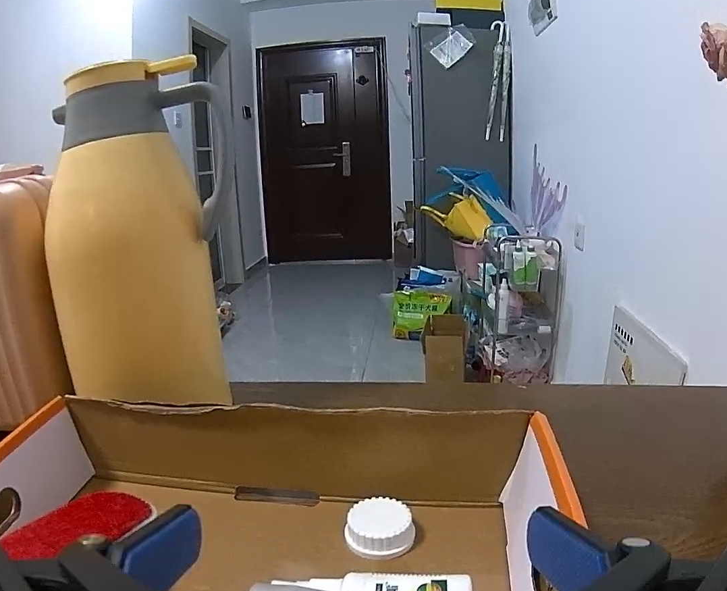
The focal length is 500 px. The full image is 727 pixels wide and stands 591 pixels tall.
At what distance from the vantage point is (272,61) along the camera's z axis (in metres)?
4.283

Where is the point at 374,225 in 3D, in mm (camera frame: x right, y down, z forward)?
(96, -642, 4554)

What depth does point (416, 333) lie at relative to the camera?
2635 mm

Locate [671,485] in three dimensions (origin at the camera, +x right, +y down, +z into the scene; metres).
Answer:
(0.227, 0.127, 0.297)

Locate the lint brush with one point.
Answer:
[78,523]

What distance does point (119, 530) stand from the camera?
0.220 metres

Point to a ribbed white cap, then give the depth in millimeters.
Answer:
[380, 527], 256 millimeters

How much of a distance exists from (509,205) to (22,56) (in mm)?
3038

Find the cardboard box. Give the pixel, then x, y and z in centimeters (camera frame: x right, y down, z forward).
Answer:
(298, 445), at (-4.1, 9.2, 29.9)

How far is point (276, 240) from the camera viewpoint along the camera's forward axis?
4.681 meters

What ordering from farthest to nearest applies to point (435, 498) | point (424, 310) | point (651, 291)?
1. point (424, 310)
2. point (651, 291)
3. point (435, 498)

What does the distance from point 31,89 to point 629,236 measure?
3.066 metres

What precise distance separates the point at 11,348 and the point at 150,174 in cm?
19.1

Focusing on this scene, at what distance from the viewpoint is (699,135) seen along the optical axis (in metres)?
0.835

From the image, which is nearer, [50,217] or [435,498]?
[435,498]

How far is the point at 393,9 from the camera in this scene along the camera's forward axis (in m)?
4.030

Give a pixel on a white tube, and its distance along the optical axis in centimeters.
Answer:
(409, 588), 21.8 centimeters

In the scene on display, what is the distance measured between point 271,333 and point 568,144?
2.015 m

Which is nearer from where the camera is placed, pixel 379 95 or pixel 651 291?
pixel 651 291

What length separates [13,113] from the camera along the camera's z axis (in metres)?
2.361

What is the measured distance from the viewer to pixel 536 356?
1944mm
